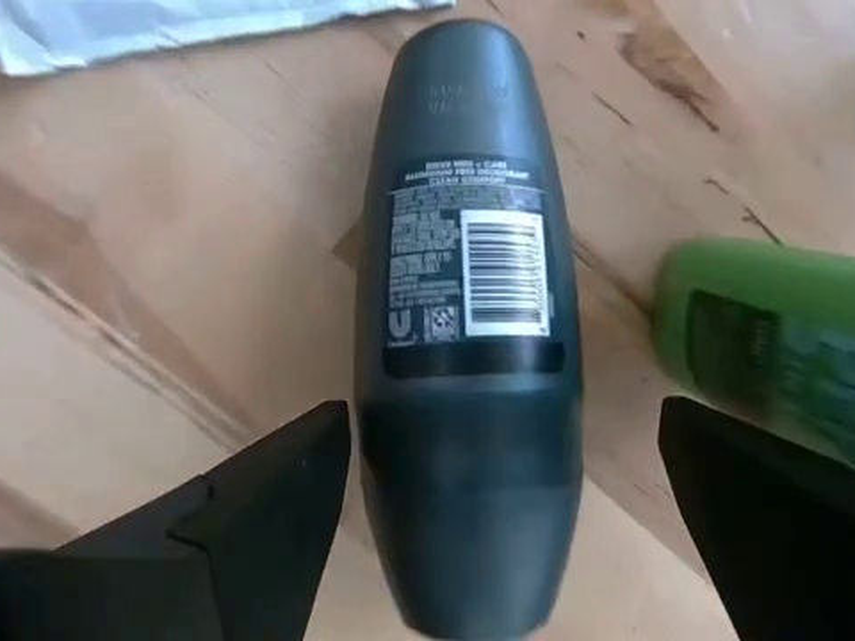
Gripper fingertips to the small green bottle near <854, 349>, straight line: more than 1 in? (yes/no)
Answer:
yes
Toward the small green bottle near <854, 349>: must the dark grey oval deodorant stick near <467, 371> shift left or right in the frame?
Answer:
right
